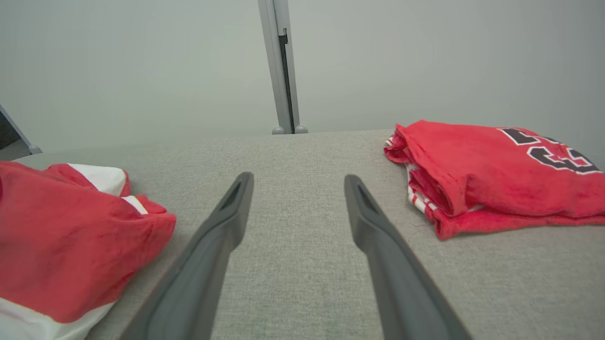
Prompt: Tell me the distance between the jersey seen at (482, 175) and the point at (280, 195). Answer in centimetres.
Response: Approximately 19.2 centimetres.

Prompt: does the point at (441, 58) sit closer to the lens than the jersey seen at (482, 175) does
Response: No.

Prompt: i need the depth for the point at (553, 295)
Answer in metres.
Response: Approximately 0.153 metres.

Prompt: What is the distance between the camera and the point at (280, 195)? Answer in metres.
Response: Approximately 0.258 metres.

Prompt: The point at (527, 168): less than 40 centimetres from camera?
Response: Yes.

